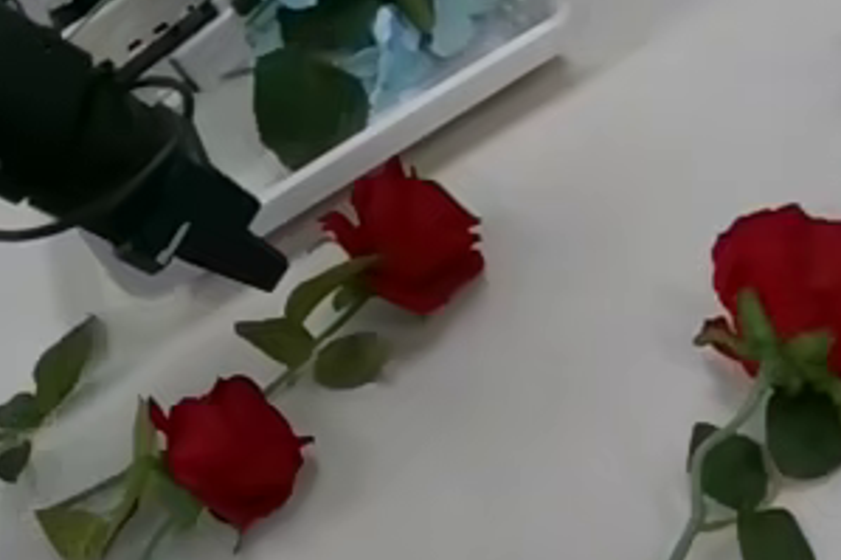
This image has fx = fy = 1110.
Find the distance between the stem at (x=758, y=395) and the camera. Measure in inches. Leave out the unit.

18.7

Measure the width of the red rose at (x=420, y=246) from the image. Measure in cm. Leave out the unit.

8.4

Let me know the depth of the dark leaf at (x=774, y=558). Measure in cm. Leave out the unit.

44.0

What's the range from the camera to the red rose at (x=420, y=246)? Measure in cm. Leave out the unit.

61.1

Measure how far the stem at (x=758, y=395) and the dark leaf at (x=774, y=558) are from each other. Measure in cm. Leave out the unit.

7.5

